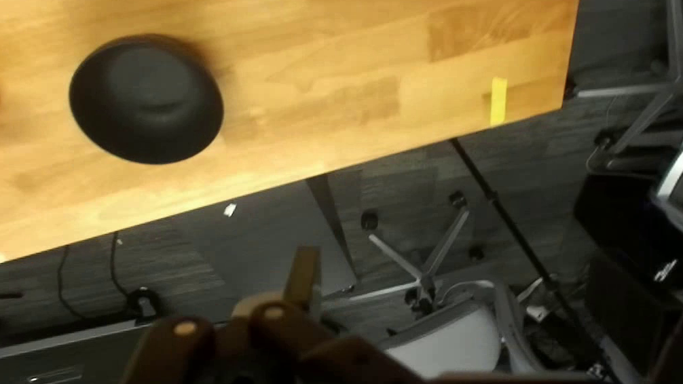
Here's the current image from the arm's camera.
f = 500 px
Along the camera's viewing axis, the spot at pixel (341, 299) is 225.0 cm out.
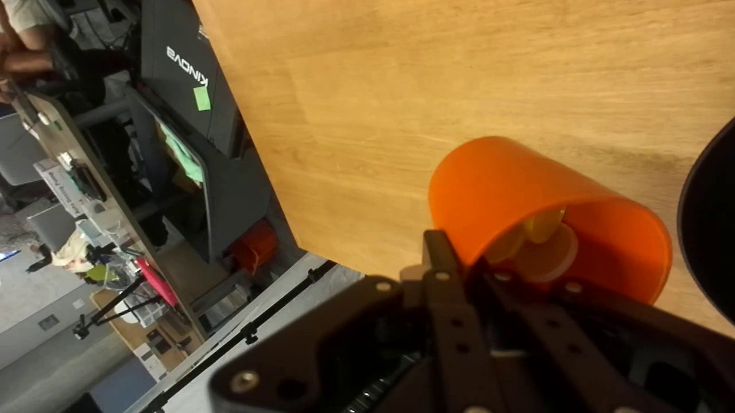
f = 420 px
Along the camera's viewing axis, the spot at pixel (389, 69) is 36.3 cm out.
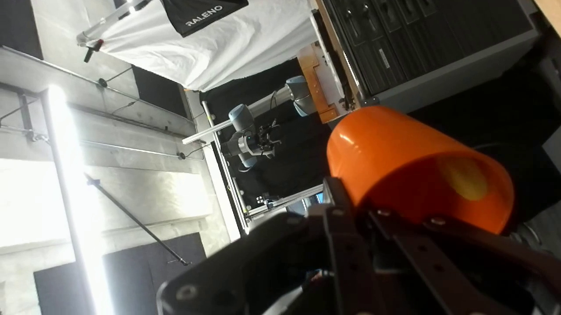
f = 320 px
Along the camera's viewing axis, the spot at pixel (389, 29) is 134.2 cm out.
